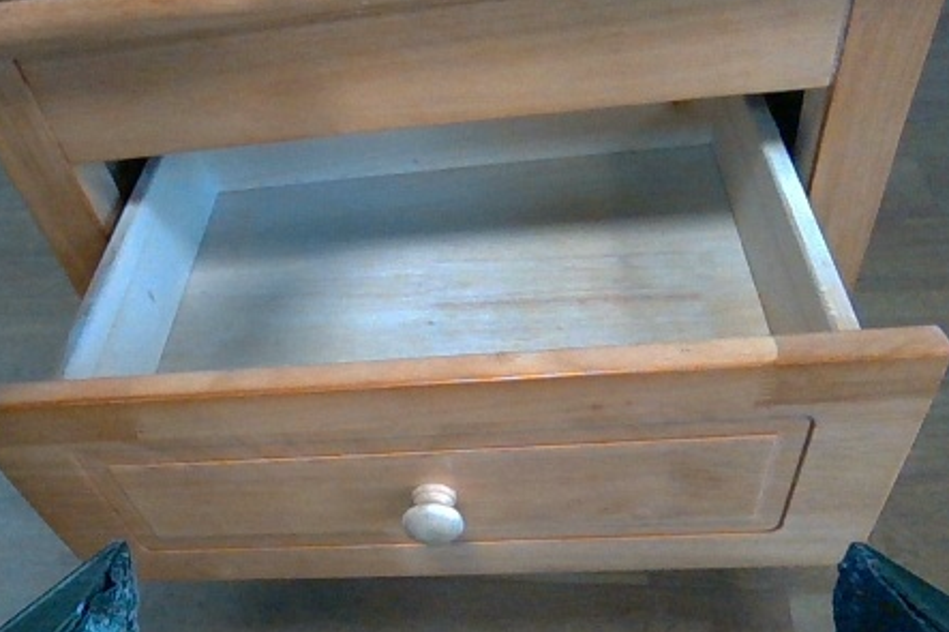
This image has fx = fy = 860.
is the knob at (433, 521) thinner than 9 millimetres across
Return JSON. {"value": false}
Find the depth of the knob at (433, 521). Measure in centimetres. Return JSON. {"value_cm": 33.7}
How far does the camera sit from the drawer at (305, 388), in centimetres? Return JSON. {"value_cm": 30.8}
